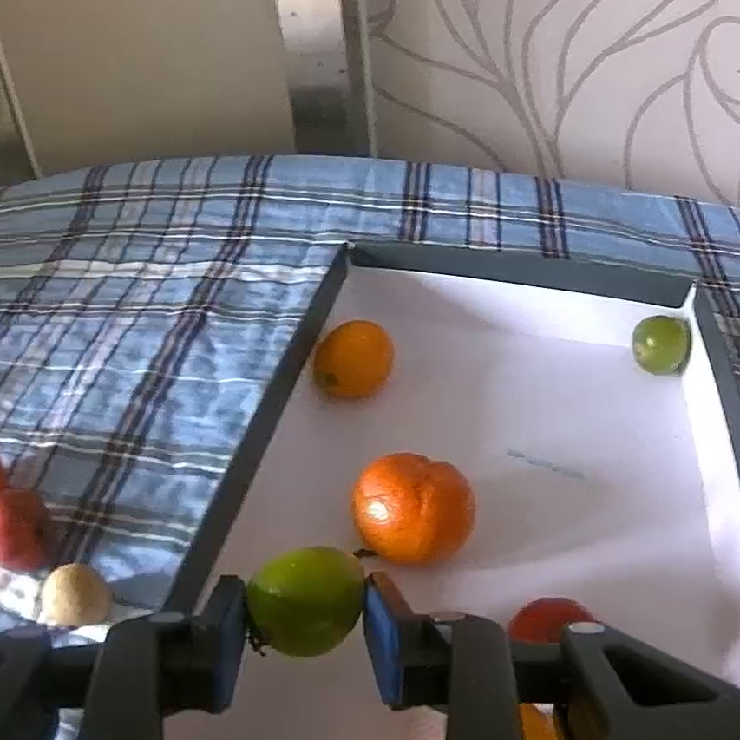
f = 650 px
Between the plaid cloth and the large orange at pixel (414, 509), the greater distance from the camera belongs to the plaid cloth.
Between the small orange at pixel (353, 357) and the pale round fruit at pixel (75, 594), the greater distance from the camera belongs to the small orange.
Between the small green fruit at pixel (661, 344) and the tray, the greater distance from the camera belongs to the small green fruit.
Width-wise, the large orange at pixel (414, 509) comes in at 3.9 cm.
